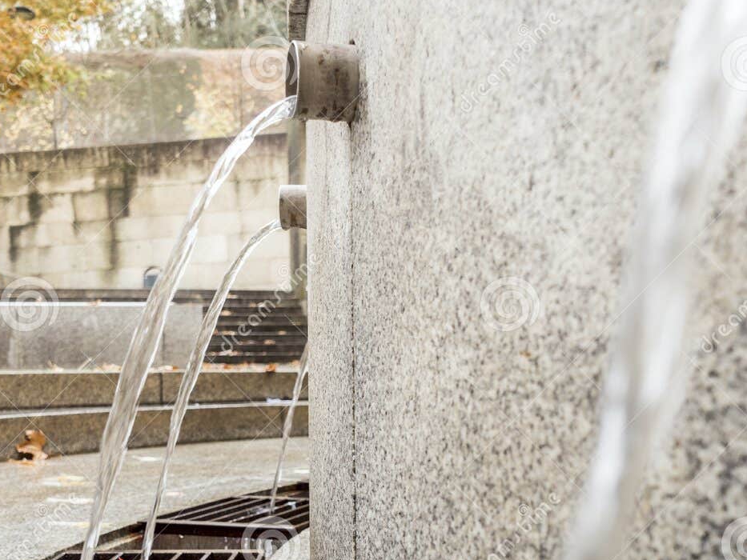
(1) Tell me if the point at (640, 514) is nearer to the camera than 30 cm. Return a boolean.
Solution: False
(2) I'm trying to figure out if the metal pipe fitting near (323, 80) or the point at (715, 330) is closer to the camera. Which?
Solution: The point at (715, 330)
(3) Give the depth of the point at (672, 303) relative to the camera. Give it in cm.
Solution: 56.3 cm
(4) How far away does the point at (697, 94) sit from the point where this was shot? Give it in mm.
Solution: 553 mm
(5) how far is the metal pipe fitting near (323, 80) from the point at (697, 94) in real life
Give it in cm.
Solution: 41.6 cm
